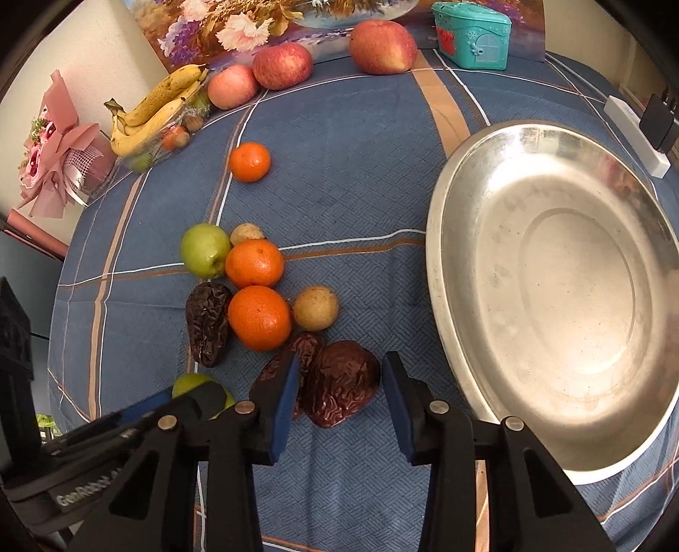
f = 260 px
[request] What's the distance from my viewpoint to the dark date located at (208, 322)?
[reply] Approximately 14.6 cm.
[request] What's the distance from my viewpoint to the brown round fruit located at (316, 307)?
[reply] Approximately 13.1 cm.
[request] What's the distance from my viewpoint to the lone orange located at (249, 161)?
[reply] Approximately 18.1 cm.
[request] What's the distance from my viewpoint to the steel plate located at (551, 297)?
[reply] Approximately 11.5 cm.
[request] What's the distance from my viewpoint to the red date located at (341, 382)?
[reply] Approximately 10.9 cm.
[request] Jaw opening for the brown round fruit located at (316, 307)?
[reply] Approximately 2.5 cm.
